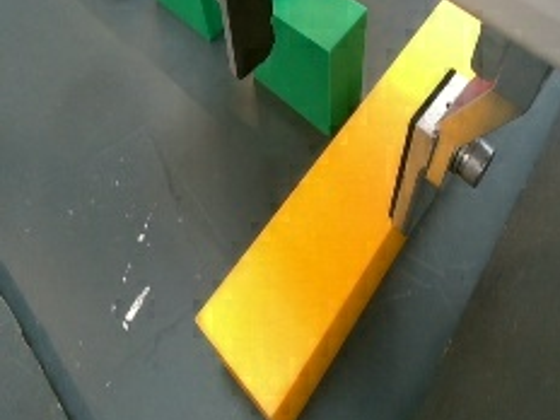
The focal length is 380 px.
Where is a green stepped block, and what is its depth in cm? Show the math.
Location: (315, 66)
Endpoints: (277, 43), (360, 59)
Apparent size = √((360 − 277)² + (59 − 43)²) = 85 px
Physical size ≈ 4.3 cm
Depth = focal length × physical size / apparent size = 380 × 4.3 / 85 = 19.2 cm
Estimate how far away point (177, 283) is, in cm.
17.7
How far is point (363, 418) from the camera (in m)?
0.15
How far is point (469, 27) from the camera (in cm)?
18.5
